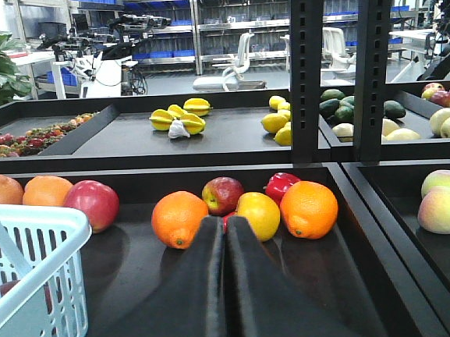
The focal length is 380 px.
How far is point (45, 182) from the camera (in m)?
0.725
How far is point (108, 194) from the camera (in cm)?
69.0
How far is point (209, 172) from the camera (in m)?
0.778
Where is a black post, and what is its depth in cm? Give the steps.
Position in the image: (371, 94)
Edge pixels: (356, 66), (385, 67)
Size in pixels = sqrt((385 - 356)^2 + (67 - 66)^2) = 29 px
Real size: about 5.5 cm
Distance = focal length * real size / size in pixels = 380 * 5.5 / 29 = 72.1 cm
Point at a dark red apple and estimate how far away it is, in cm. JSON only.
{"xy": [442, 97], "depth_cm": 128.0}
